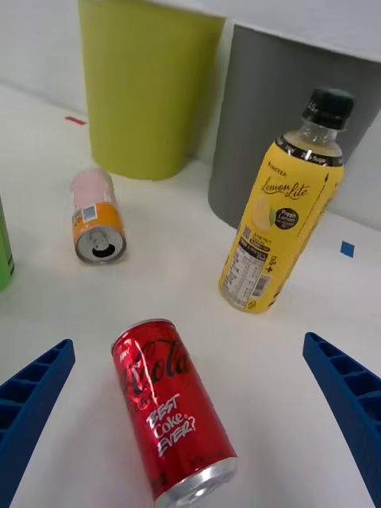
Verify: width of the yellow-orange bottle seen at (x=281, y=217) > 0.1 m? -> nope
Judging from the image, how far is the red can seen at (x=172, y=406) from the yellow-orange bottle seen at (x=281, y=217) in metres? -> approx. 0.161 m
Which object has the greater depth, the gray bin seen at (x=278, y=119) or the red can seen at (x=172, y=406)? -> the gray bin
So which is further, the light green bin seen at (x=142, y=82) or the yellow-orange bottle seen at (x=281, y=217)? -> the light green bin
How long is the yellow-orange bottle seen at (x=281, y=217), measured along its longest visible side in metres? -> approx. 0.206 m
